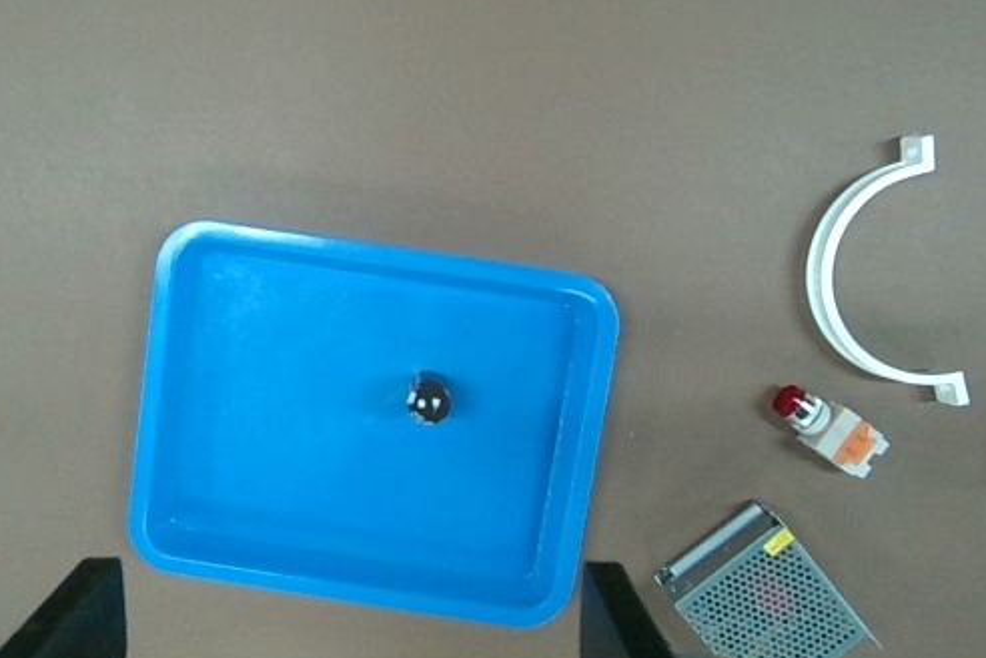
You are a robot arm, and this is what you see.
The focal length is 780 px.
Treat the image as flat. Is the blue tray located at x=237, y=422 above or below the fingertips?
Above.
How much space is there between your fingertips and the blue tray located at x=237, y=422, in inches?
Around 18 inches.
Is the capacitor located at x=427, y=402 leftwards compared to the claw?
Nope.
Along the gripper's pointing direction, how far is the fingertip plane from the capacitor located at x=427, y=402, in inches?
Around 15 inches.
